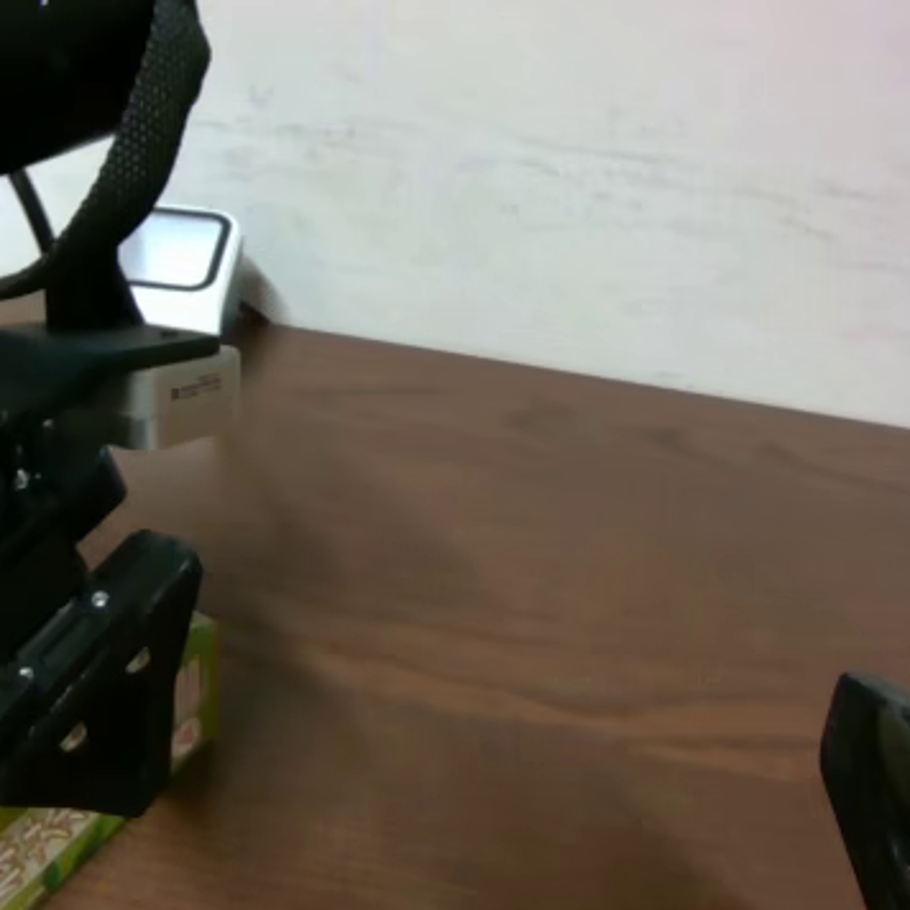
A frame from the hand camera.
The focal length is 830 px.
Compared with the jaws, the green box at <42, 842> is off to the left.
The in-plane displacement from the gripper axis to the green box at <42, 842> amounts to 3.7 in left and 4.5 in down.
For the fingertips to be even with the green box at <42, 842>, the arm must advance 3.4 in.
